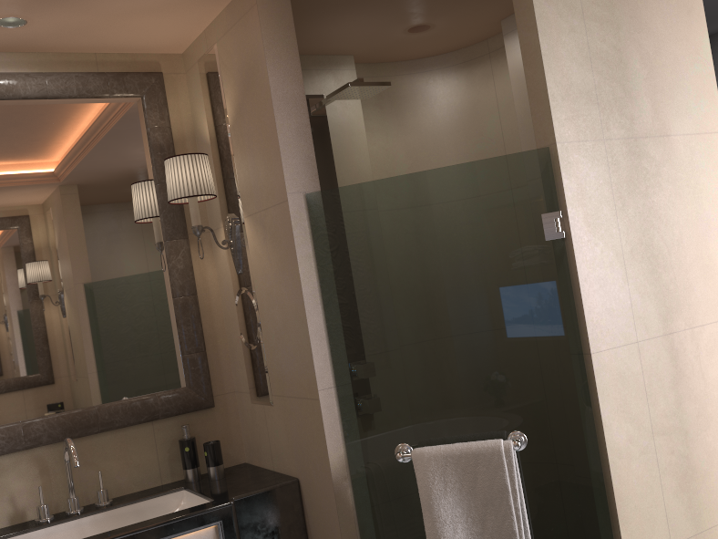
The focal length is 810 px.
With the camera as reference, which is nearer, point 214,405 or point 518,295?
point 214,405

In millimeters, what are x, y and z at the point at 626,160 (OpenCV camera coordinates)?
(843, -342, 2537)

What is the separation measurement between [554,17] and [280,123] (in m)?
0.91

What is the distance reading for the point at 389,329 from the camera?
549 cm

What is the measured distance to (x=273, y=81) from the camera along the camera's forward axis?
259 centimetres

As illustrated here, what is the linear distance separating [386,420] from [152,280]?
8.48ft

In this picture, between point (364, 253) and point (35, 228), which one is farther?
point (364, 253)

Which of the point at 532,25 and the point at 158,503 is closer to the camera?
the point at 532,25

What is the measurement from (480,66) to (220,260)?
155 centimetres

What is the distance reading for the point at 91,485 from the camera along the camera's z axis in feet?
9.53

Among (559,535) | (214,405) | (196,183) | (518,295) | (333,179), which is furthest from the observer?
(518,295)

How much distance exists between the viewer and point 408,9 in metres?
3.13

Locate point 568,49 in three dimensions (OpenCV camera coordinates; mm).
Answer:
(638, -670, 2457)

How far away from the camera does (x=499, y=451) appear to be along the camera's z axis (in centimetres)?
237

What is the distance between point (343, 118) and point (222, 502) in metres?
1.76

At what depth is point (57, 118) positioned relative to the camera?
2951mm

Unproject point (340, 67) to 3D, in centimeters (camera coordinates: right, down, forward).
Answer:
(-8, -90, 359)

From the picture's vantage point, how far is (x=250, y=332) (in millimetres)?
2976

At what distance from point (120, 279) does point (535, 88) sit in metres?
1.63

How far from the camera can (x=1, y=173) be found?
9.32 ft

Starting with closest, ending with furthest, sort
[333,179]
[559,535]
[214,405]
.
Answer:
[214,405], [333,179], [559,535]

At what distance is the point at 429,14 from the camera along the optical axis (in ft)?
10.6

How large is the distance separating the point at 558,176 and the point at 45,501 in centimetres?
205
